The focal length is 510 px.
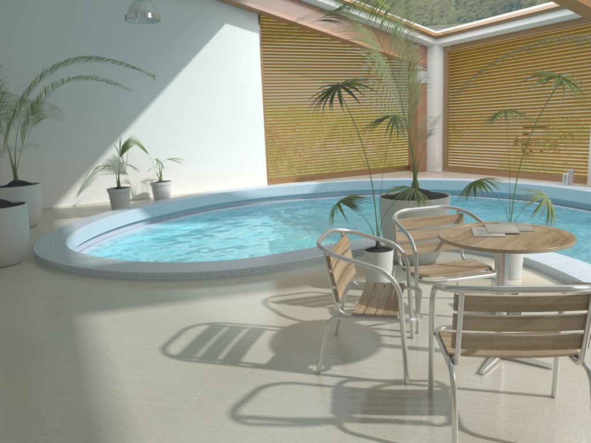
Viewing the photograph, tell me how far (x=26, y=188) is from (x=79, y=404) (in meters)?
5.79

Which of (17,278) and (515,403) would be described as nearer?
(515,403)

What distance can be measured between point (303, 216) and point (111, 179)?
3.94 meters

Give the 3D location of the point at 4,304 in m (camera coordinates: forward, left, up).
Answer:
(4.26, 2.43, -0.69)

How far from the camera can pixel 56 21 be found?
9.17 m

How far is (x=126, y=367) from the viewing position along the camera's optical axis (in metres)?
3.03

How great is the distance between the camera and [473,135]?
39.8ft

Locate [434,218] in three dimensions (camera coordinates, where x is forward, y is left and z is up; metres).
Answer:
(3.67, -1.00, 0.02)

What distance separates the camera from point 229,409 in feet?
8.30

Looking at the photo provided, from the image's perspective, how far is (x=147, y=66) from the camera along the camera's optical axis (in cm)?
998

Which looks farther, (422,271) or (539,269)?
(539,269)

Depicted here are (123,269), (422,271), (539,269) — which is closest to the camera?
(422,271)

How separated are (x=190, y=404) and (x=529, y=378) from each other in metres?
1.77

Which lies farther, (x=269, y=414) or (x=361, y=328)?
(x=361, y=328)

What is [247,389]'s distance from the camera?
8.90 ft

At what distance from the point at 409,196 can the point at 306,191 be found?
248 inches

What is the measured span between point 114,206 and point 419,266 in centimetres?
694

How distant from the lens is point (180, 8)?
33.1ft

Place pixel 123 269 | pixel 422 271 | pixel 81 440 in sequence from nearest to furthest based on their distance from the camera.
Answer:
1. pixel 81 440
2. pixel 422 271
3. pixel 123 269

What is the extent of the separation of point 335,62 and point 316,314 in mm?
9760

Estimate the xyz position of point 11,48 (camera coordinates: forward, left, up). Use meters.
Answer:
(8.93, 4.96, 3.02)

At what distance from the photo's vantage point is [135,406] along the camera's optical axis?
259 cm

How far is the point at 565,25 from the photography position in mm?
9491
